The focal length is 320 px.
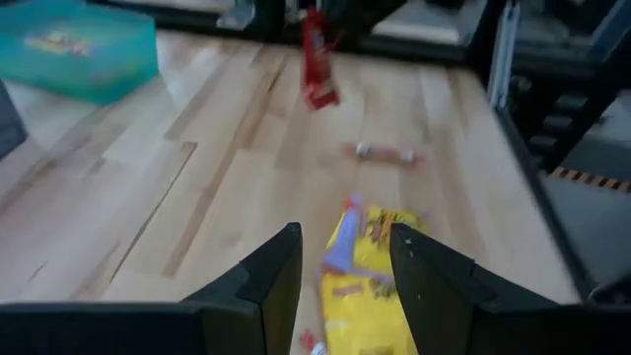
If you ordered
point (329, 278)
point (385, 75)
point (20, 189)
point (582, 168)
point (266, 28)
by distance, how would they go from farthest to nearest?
point (582, 168)
point (266, 28)
point (385, 75)
point (20, 189)
point (329, 278)

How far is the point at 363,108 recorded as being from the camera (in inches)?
16.64

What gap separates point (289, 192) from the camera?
1.014 ft

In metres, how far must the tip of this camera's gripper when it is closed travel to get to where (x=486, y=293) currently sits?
0.05

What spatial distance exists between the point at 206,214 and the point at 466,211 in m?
0.24

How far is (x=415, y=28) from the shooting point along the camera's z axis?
0.60 meters

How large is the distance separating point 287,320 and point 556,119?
0.65 m

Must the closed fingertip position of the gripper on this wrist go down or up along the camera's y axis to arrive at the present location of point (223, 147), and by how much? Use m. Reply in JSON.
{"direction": "up", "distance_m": 0.055}

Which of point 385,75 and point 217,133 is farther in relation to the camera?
point 385,75

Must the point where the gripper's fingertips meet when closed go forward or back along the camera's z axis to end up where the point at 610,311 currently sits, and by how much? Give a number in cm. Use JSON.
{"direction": "back", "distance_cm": 7.5}

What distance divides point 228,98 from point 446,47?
14.77 inches

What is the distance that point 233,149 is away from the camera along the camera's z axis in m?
0.35

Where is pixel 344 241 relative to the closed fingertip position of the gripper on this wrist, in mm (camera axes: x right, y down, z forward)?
(11, 30, 150)

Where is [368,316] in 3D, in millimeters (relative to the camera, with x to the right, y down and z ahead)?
(34, 92, 217)

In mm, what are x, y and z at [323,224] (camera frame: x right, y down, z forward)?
(5, 39, 285)

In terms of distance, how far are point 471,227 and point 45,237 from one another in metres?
0.36

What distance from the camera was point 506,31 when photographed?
45.5cm

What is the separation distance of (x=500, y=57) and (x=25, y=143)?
0.60 m

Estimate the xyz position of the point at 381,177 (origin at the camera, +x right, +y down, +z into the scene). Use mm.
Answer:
(65, -4, 334)

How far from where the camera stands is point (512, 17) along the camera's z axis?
45.3 cm

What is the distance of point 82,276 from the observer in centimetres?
23.5

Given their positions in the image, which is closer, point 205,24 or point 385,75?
point 385,75

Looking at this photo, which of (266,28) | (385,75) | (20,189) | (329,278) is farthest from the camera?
(266,28)

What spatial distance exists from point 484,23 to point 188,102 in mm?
447

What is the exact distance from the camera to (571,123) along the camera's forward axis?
549 mm

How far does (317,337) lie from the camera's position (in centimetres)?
21.7
